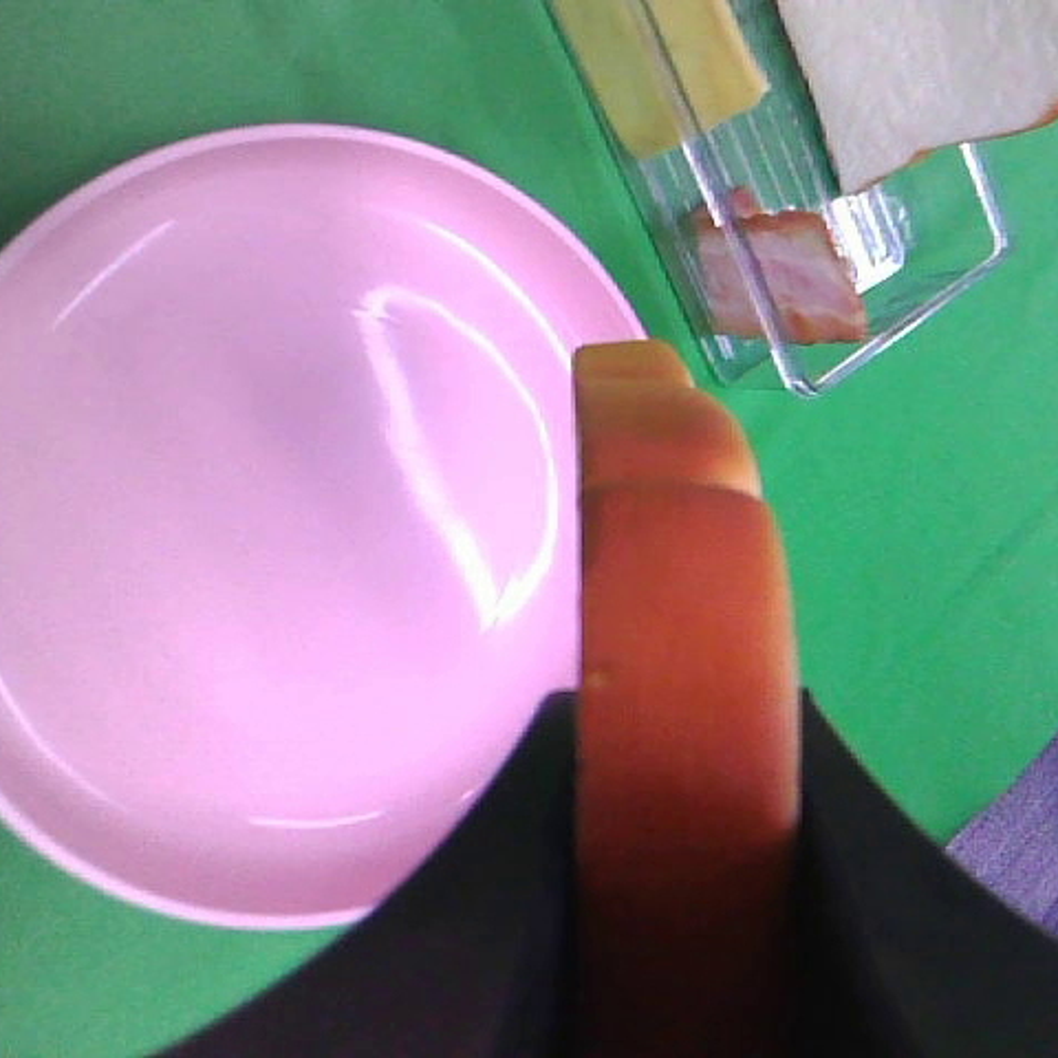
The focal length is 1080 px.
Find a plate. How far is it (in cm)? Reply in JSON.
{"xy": [272, 574], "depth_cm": 29.6}
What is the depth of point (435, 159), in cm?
30.2
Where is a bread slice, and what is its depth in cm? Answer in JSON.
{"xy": [909, 78], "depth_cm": 39.7}
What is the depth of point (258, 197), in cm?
28.9
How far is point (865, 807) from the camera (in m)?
0.090
